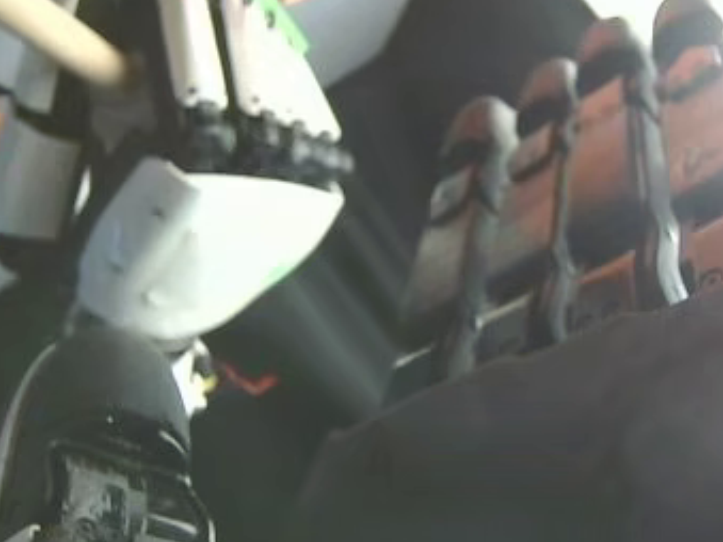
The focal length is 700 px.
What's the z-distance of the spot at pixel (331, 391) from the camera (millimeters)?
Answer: It's roughly 877 millimeters from the lens.
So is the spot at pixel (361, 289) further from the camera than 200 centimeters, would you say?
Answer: No.
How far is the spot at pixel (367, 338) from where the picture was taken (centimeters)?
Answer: Somewhere near 89.7 centimeters.
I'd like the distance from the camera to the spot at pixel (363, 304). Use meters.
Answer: It's 0.903 meters away.
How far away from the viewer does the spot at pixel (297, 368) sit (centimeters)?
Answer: Its depth is about 87.2 centimeters.
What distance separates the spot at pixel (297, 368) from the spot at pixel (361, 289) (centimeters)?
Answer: That's roughly 12.4 centimeters.
